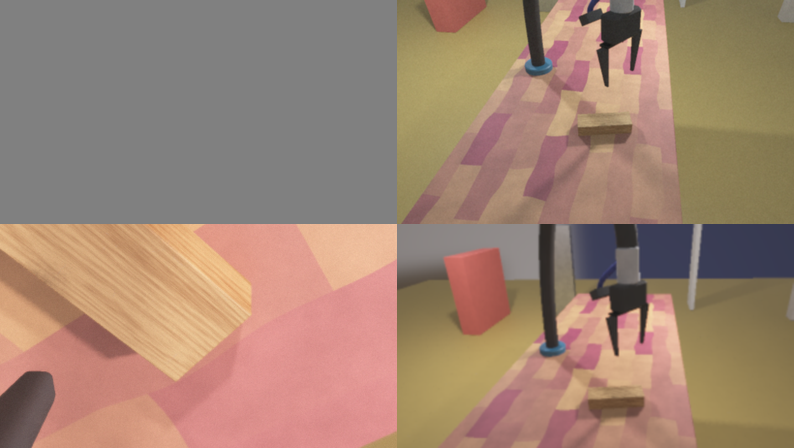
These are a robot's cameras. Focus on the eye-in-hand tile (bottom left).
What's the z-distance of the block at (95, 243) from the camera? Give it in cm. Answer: 22.0 cm or so.
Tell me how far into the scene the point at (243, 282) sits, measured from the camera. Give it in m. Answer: It's 0.250 m away.
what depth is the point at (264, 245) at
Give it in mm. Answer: 247 mm or so.
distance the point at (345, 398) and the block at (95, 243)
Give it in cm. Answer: About 14.9 cm.
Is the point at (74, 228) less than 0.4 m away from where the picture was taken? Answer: Yes
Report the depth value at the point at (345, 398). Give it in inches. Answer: Somewhere near 11.3 in.
